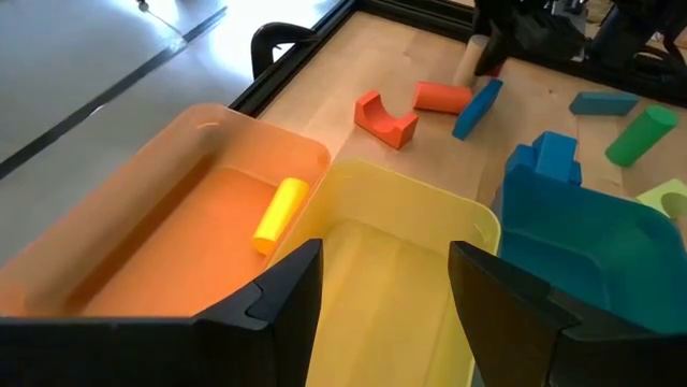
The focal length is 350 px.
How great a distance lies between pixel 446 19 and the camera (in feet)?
1.673

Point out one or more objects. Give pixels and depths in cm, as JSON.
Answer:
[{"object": "red cylinder", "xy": [440, 97], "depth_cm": 38.6}]

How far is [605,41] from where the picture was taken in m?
0.443

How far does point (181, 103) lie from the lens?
1.595m

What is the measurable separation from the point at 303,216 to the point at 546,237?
0.729 ft

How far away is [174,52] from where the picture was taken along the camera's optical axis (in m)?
1.829

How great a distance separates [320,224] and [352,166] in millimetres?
50

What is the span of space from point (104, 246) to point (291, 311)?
236mm

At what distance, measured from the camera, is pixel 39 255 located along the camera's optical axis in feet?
0.660

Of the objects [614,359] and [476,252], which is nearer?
[614,359]

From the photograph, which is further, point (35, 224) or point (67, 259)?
point (35, 224)

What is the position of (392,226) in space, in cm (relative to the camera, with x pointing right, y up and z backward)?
(3.8, -2.4, -29.2)

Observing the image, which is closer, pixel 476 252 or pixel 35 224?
pixel 476 252

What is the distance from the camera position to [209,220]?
0.291 m

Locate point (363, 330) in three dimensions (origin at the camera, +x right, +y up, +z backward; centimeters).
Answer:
(1.2, -9.6, -25.1)

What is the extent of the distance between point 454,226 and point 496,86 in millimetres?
220

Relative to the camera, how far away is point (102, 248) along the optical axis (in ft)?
0.794

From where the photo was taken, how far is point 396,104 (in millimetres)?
406
